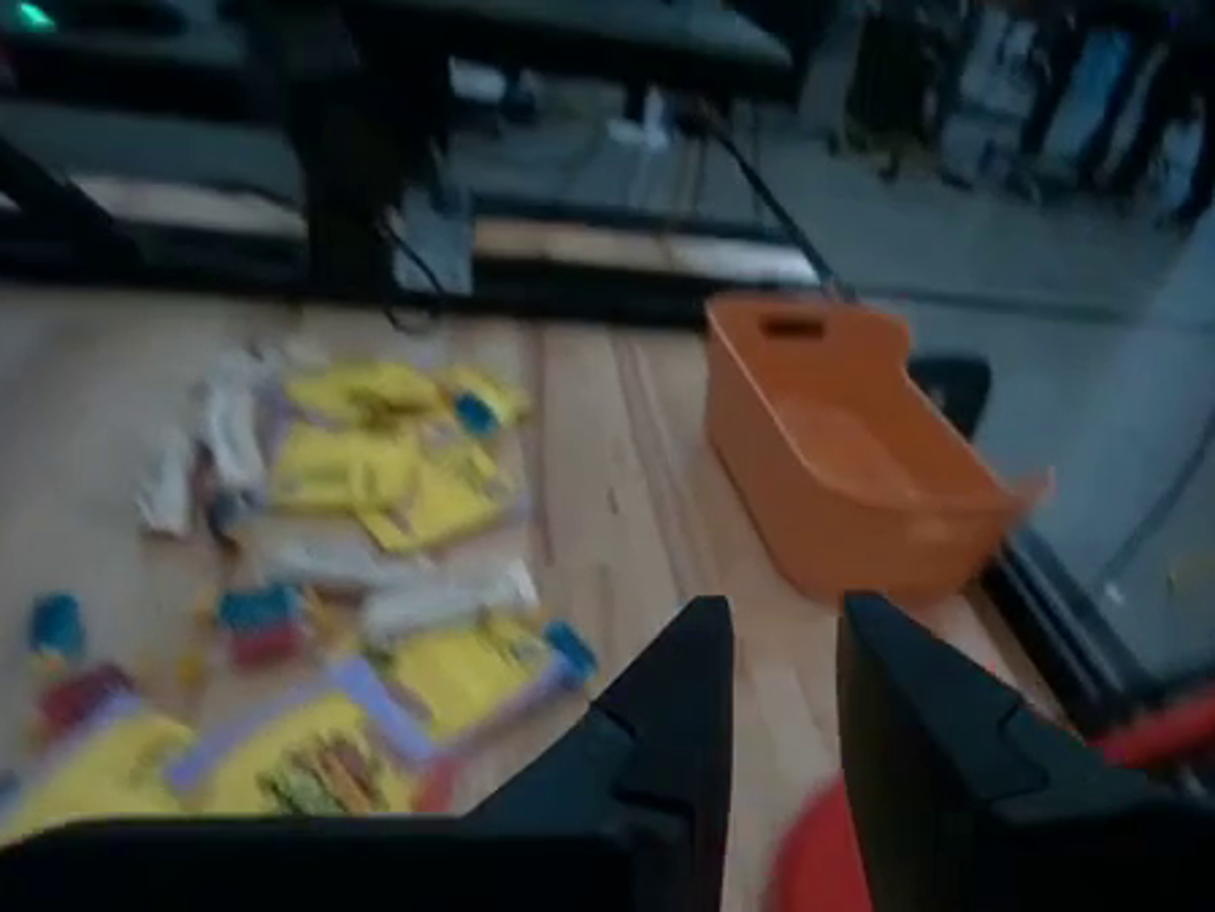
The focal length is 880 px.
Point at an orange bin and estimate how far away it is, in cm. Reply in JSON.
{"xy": [883, 512], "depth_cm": 41.0}
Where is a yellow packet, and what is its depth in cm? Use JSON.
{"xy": [342, 472], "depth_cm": 45.0}
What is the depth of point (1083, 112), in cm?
442.8
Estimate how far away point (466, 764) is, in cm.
34.1
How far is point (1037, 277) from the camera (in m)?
3.549
